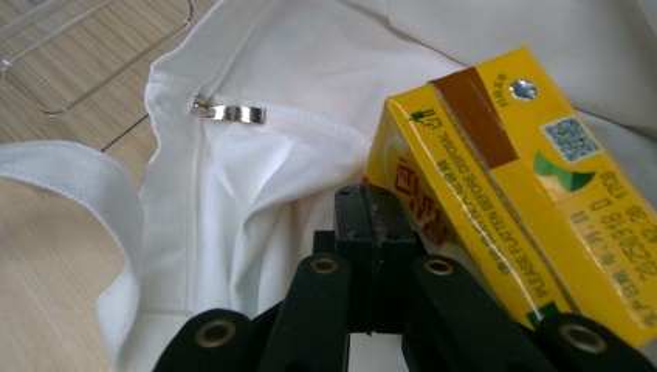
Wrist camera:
So how far away from us is pixel (498, 265) in this picture (millimeters)? Reply in plain English. The camera is 83 millimetres from pixel (498, 265).
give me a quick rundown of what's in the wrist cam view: A yellow carton with printed text and a QR code rests on white fabric that looks like a bag with a strap. A black gripper comes in from the bottom of the frame. There's a wood-look surface on the left with part of a metal wire frame on it.
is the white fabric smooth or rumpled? It's rumpled, with visible folds.
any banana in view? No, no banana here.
In terms of distance from the camera, by what margin does pixel (281, 106) exceed the yellow drink carton near (504, 179) (millimeters)? Reply in plain English. I'd say 79 millimetres.
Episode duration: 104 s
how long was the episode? The episode lasted 104 s.
